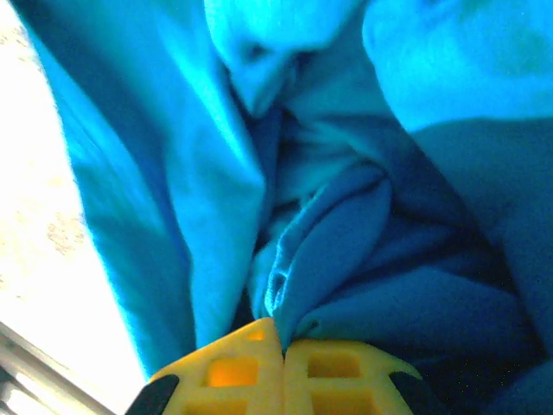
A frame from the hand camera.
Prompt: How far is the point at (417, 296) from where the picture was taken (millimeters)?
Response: 76 millimeters

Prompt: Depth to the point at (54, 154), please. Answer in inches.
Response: 11.6 inches

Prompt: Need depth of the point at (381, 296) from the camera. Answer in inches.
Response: 3.0 inches

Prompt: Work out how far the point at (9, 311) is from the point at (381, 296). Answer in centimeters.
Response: 37.9 centimeters

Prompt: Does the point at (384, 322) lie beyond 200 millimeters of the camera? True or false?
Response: false

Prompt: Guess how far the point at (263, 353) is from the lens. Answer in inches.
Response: 2.8 inches

